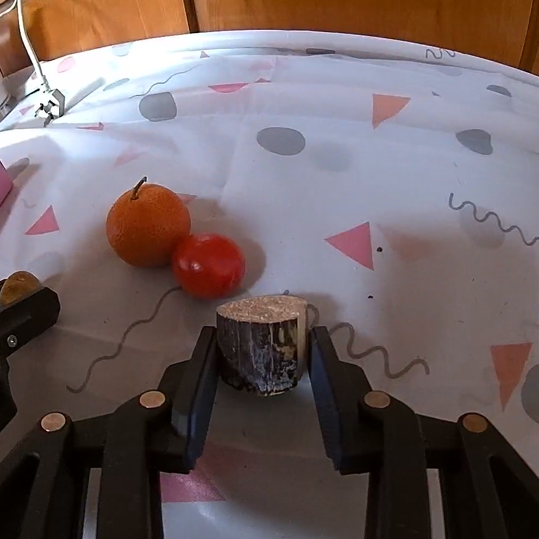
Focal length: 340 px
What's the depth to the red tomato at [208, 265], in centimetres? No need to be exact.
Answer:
Maybe 13 cm.
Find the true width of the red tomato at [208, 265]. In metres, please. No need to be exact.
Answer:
Looks like 0.03 m.
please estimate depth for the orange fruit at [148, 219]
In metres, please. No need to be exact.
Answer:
Depth: 0.14 m.
